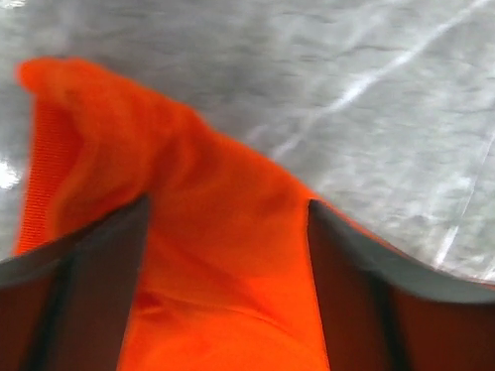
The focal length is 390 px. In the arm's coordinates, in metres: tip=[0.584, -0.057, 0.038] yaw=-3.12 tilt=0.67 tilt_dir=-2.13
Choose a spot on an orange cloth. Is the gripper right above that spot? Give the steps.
Orange cloth: at (224, 323)
Spot straight below the gripper: (219, 198)
Offset right in the image ≈ 0.003 m
Offset up in the image ≈ -0.067 m
Image right, in the arm's axes = (cos(yaw), sin(yaw)) = (cos(-3.12), sin(-3.12)) = (-1.000, -0.022)
Image up, in the arm's axes = (-sin(yaw), cos(yaw)) = (0.022, -1.000)
Move = offset right × image right + offset up × image up = 0.003 × (-1.000, -0.022) + (-0.067) × (0.022, -1.000) = (-0.004, 0.067) m
New position = tip + move = (0.584, -0.057) + (-0.004, 0.067) = (0.580, 0.010) m
Length of the move = √((-0.004)² + 0.067²) = 0.067 m
Lined up (within 0.02 m)? 0.067 ≥ 0.02, so no
